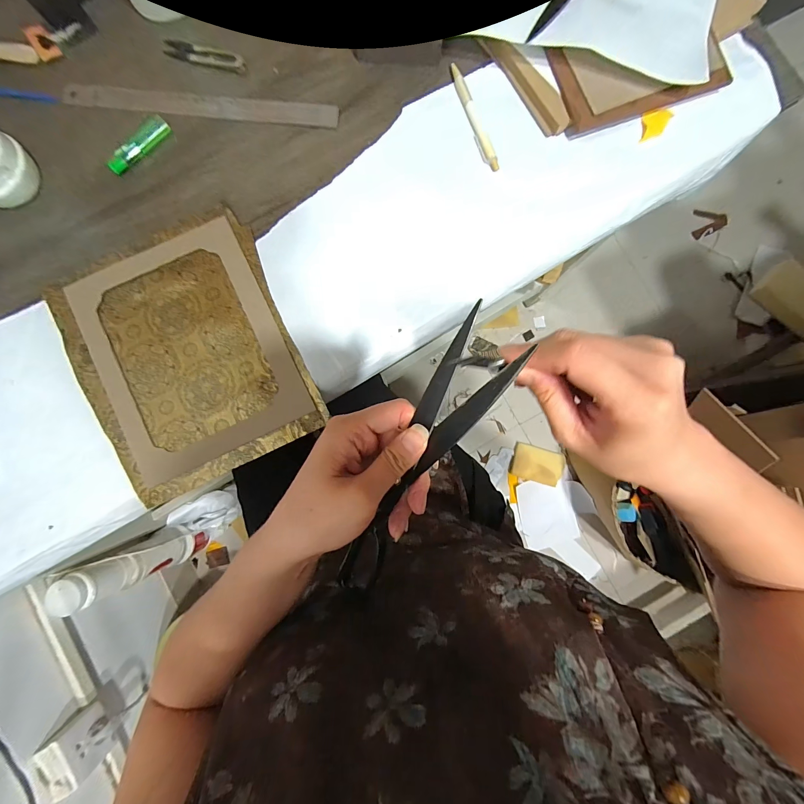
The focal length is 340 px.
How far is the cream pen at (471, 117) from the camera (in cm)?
39.5
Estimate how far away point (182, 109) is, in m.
0.391
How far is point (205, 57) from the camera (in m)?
0.400
